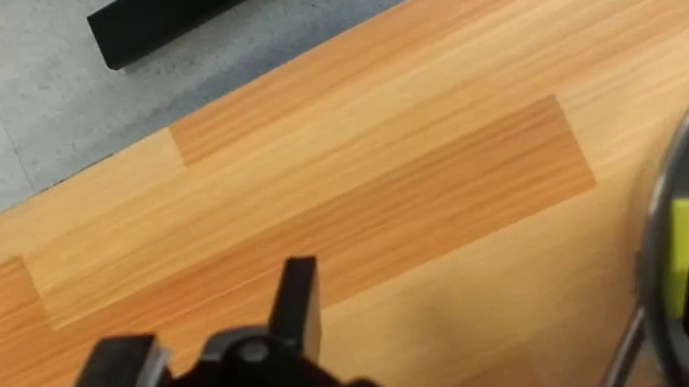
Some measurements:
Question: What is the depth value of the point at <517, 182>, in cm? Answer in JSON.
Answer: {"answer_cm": 21.2}

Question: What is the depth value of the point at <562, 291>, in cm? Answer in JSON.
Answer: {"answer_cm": 20.8}

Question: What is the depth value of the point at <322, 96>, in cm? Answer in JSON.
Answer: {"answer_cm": 22.7}

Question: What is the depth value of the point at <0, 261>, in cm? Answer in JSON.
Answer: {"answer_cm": 25.8}

